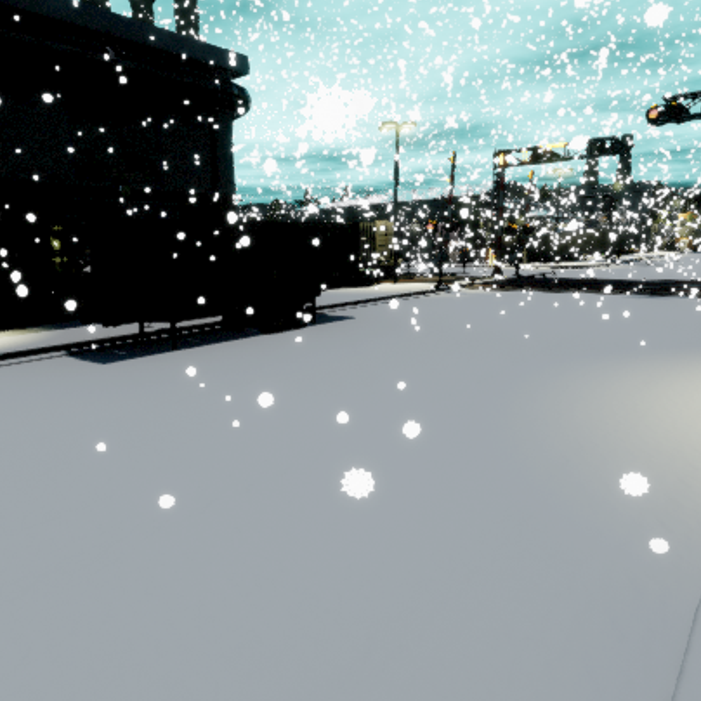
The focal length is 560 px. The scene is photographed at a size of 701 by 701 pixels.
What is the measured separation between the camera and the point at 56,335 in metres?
16.4

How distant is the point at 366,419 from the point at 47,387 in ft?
22.7

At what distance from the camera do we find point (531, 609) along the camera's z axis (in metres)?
4.32

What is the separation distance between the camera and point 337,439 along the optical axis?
8.08 m

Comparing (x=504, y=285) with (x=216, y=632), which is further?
(x=504, y=285)

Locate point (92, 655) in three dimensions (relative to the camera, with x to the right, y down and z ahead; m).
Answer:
(-1.80, 2.12, 3.65)

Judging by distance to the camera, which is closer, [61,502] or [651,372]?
[61,502]

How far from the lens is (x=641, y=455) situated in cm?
757

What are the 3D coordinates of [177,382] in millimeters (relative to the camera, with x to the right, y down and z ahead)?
(-3724, 694, 11543)

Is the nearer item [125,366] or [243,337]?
[125,366]

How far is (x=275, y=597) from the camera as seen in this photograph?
4350mm

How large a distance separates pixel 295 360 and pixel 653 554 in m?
9.73

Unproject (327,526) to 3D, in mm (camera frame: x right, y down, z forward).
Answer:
(-256, 1775, 5530)

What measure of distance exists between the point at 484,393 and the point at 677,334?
979 cm

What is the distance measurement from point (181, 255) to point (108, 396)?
5829mm

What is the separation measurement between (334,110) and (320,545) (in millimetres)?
4223

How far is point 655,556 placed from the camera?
516 cm

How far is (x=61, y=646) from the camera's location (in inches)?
147

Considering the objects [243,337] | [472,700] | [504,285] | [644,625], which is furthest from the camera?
[504,285]

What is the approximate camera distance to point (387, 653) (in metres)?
3.80

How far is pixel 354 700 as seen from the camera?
3.38 metres

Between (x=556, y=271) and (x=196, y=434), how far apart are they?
1999 inches

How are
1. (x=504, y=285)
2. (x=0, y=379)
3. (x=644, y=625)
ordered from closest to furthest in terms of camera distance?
(x=644, y=625) < (x=0, y=379) < (x=504, y=285)
